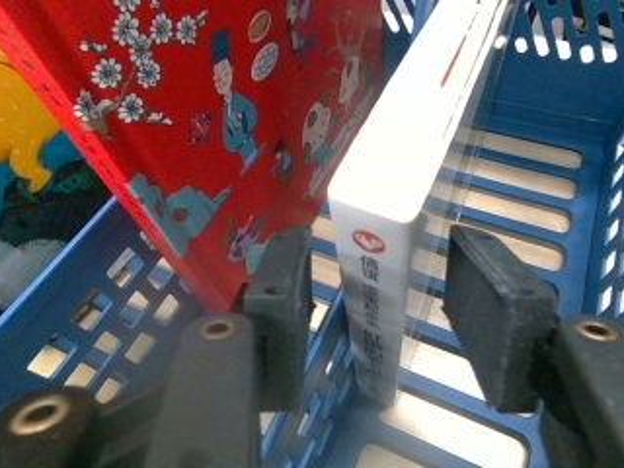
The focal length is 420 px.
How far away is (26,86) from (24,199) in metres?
0.04

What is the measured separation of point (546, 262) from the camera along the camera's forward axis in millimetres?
201

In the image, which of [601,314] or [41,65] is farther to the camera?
[601,314]

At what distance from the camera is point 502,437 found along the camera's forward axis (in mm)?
161

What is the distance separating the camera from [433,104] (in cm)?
7.8

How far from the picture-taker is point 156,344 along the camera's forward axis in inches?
7.20

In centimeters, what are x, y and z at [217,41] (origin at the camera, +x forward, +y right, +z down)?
(12.4, -2.7, -5.6)

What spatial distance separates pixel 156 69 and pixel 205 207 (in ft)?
0.16

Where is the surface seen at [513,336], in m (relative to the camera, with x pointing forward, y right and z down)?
(0.071, 0.035, 0.018)

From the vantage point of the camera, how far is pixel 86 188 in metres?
0.20

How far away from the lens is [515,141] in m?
0.25

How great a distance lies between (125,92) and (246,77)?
1.90 inches

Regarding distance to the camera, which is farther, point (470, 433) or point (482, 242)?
point (470, 433)

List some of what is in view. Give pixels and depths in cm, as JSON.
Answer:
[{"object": "white book", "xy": [389, 242], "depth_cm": 7.1}]

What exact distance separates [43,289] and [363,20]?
0.18 meters

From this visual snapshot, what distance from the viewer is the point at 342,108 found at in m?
0.22

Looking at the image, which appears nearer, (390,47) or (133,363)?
(133,363)

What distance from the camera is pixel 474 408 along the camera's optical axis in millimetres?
166
